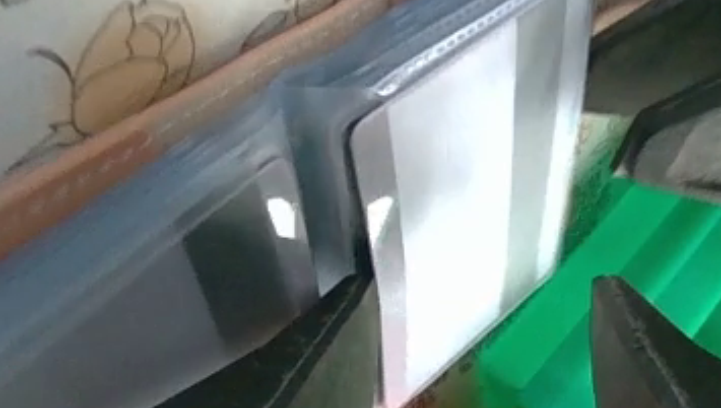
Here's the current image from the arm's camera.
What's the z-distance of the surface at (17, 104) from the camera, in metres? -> ~0.104 metres
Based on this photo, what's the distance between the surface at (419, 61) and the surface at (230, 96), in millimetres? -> ~28 millimetres
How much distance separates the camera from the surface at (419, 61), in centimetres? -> ~13.1 centimetres
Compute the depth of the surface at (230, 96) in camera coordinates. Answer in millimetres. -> ~124 millimetres
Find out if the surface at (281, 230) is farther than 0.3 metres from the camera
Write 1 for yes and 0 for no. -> 0
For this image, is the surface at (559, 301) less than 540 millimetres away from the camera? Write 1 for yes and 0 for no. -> 1
